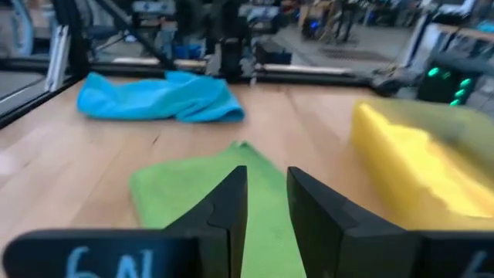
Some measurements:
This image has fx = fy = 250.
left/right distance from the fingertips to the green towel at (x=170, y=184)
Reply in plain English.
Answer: Something like 102mm to the left.
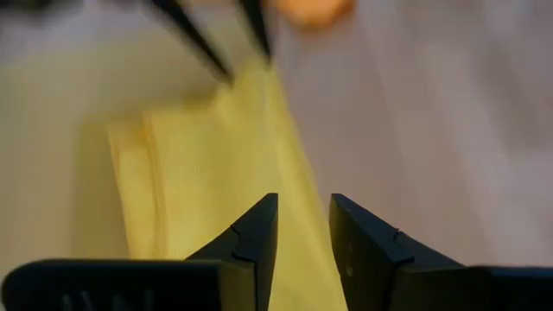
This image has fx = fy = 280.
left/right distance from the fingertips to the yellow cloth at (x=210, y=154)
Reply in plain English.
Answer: Something like 69mm to the left.
